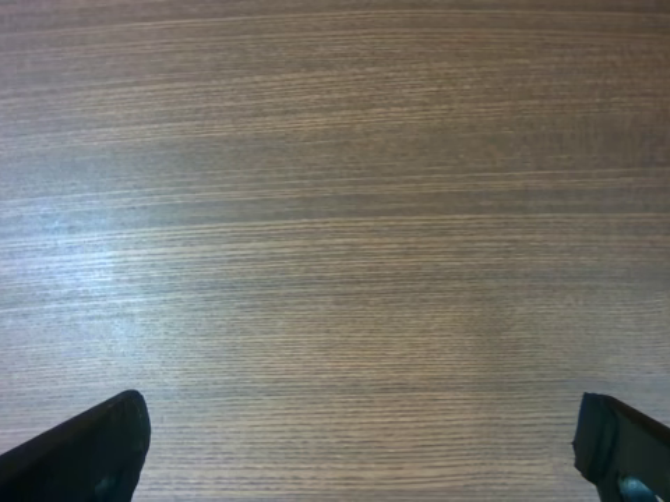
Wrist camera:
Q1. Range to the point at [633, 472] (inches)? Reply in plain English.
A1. Relative to the camera, the point at [633, 472] sits at a depth of 2.9 in.

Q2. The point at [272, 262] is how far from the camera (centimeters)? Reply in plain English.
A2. From the viewpoint of this photo, the point at [272, 262] is 26.9 cm away.

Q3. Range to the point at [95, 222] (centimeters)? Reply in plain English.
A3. Measured from the camera, the point at [95, 222] is 28.6 cm away.

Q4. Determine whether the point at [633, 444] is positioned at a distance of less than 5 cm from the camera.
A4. nope

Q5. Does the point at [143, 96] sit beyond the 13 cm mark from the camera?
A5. yep

